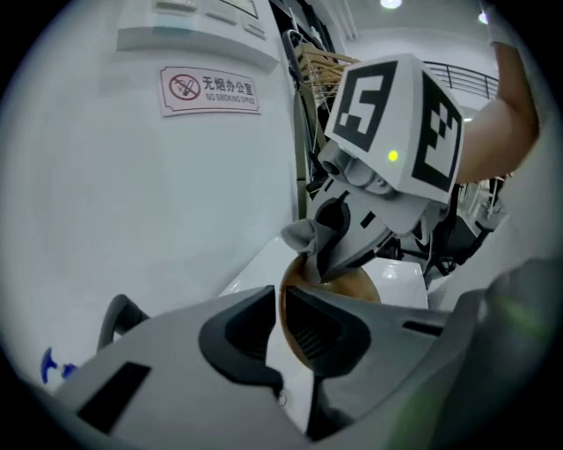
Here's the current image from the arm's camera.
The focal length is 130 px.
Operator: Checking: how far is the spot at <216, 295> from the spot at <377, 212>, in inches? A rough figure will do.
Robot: 14 in
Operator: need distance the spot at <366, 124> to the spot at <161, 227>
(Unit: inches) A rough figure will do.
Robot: 12 in
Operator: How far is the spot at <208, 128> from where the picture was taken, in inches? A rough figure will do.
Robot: 9 in
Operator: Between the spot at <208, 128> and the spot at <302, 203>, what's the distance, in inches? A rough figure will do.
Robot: 15 in
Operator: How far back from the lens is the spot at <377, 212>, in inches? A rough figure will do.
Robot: 4 in
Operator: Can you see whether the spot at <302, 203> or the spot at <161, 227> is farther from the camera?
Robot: the spot at <302, 203>
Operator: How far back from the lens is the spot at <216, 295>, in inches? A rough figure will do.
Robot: 11 in
